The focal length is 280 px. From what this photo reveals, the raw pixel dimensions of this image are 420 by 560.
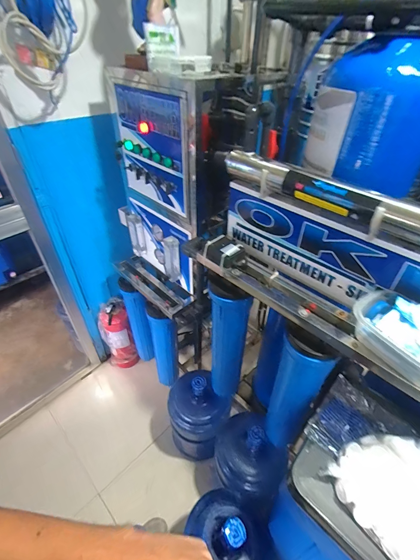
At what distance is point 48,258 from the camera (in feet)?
3.801

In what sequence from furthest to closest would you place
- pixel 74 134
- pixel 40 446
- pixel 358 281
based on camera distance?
pixel 40 446
pixel 74 134
pixel 358 281

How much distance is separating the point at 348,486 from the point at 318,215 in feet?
1.707

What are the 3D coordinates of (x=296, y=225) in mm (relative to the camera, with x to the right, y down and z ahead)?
(189, -121, 616)

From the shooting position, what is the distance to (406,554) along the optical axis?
477 mm

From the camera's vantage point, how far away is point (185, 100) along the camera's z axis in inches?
25.40

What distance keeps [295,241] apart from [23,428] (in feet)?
4.994

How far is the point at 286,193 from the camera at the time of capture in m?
0.583

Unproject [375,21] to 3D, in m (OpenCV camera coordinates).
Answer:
(0.283, -0.444, 0.473)

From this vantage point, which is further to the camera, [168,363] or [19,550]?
[168,363]

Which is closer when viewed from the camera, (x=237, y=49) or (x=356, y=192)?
(x=356, y=192)

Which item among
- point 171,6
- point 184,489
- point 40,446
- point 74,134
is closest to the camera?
point 171,6

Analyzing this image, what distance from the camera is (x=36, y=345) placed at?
1774 mm

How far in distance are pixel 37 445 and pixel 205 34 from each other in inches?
77.44

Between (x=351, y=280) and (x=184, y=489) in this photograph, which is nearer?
(x=351, y=280)

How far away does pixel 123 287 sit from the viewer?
1171 millimetres

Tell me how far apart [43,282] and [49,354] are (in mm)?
504

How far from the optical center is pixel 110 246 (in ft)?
4.025

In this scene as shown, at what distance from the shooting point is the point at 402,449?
1.811ft

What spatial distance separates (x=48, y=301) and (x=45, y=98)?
146.5 cm

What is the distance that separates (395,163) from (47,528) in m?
0.812

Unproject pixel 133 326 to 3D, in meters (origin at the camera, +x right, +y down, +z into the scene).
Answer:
(-0.373, 0.227, 1.403)

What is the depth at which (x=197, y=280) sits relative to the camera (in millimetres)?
1027
